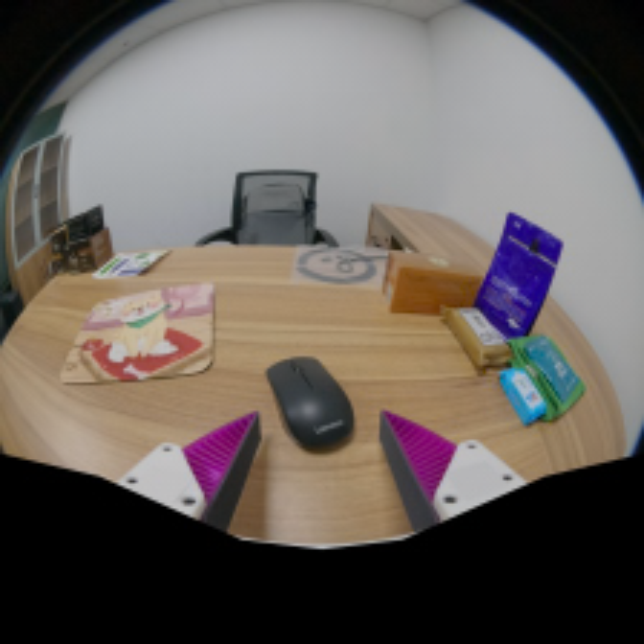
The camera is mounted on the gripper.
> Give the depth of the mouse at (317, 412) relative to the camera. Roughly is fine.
Measured from the camera, the mouse at (317, 412) is 19 centimeters away.
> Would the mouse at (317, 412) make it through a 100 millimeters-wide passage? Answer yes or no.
yes
